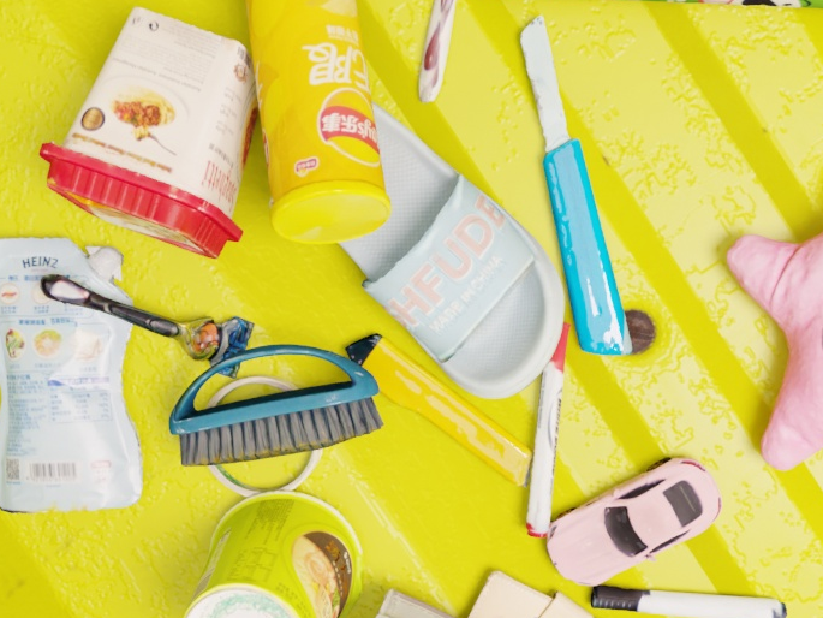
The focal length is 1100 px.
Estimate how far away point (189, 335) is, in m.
0.733
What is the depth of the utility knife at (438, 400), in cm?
75.2
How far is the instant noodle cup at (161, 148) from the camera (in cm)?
70.4
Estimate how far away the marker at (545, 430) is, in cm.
74.0
